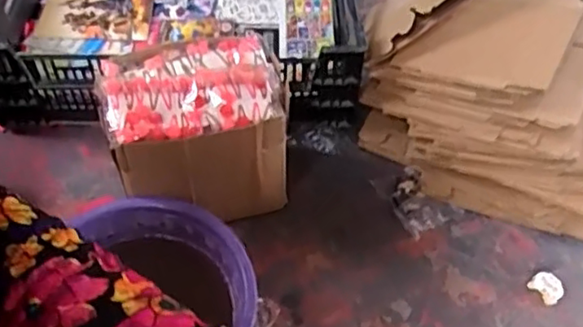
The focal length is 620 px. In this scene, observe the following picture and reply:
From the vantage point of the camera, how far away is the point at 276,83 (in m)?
0.845

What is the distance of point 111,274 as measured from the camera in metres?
0.303

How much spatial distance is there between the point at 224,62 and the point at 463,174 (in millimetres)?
408

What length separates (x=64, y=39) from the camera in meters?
1.117

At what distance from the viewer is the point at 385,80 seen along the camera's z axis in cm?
98.9

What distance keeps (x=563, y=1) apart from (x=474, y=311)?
491 mm

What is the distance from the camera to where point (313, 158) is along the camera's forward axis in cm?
103.8

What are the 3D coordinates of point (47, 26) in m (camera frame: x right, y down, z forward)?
(-0.446, -0.251, 1.140)

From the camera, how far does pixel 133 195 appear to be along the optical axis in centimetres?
84.8

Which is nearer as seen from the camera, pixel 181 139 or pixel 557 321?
pixel 181 139

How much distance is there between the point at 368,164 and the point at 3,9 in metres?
0.674

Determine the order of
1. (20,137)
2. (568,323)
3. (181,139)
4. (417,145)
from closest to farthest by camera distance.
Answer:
(181,139), (568,323), (417,145), (20,137)

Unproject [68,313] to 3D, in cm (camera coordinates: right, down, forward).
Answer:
(-10.0, 6.7, 27.9)

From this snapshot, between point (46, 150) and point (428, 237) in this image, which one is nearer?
point (428, 237)

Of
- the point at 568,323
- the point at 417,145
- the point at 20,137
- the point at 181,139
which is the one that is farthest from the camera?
the point at 20,137

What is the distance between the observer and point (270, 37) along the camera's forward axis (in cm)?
114.2

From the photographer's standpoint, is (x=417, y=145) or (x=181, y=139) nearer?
(x=181, y=139)

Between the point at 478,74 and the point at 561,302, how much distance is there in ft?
1.197

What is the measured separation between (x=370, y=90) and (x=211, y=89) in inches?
12.38

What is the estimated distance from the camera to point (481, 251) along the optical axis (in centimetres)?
94.9

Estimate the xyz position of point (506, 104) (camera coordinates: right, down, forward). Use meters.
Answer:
(0.309, -0.085, 0.893)

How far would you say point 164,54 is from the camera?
0.852 m

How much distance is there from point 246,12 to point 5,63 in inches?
17.00
